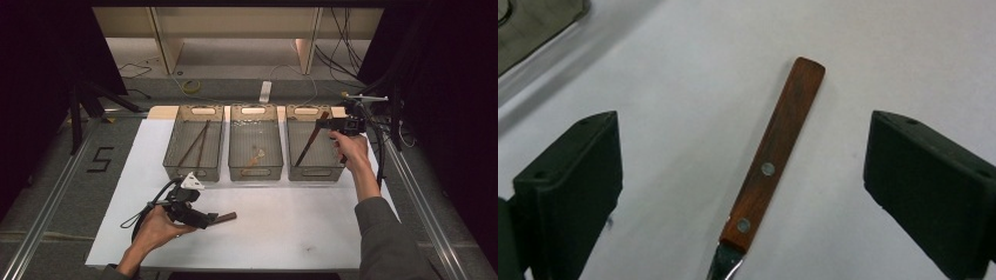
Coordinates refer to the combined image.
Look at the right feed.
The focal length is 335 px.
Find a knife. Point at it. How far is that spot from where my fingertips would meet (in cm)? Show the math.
Where the fingertips would meet: at (746, 128), depth ~ 11.4 cm
Knife: at (773, 153), depth ~ 15.6 cm
Forward = object depth - fingertip depth = 15.6 - 11.4 = 4.2 cm
Right of the fingertips ~ 1.7 cm
Down from the fingertips ~ 1.4 cm
Straight-line distance = sqrt(forward**2 + right**2 + down**2) = sqrt(4.2**2 + 1.7**2 + 1.4**2) = 4.7 cm
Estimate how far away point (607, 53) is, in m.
0.17
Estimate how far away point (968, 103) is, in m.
0.18
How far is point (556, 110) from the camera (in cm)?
16.3
